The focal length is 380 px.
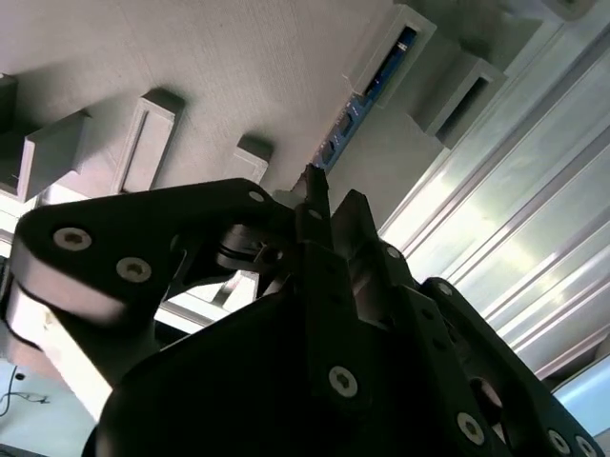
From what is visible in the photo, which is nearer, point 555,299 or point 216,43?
point 216,43

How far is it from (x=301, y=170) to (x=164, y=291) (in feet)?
0.428

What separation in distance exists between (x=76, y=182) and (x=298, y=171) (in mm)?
121

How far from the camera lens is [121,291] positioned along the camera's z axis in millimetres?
68

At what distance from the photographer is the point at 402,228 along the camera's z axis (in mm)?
218

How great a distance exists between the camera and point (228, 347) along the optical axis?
7.0cm

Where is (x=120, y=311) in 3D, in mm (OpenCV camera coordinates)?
(-33, 16, 68)

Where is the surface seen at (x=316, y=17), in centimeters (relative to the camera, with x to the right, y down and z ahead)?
(0.5, -8.7, 15.7)

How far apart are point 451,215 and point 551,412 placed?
13.8cm

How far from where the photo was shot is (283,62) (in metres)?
0.167

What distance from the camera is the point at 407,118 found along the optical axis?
7.05 inches

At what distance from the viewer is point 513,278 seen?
0.772 ft

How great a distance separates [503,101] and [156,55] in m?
0.162

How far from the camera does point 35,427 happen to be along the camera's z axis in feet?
5.419

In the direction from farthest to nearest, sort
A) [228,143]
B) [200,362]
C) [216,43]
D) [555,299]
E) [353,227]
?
1. [555,299]
2. [228,143]
3. [216,43]
4. [353,227]
5. [200,362]

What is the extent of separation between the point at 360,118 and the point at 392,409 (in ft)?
0.383

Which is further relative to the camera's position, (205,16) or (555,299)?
(555,299)

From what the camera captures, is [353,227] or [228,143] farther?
[228,143]

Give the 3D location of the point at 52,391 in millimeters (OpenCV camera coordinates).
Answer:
(-1023, 679, 1521)

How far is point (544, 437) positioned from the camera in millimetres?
78

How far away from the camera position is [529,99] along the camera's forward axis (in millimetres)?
178

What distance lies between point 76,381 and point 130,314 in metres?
0.017

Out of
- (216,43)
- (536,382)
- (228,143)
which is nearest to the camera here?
(536,382)
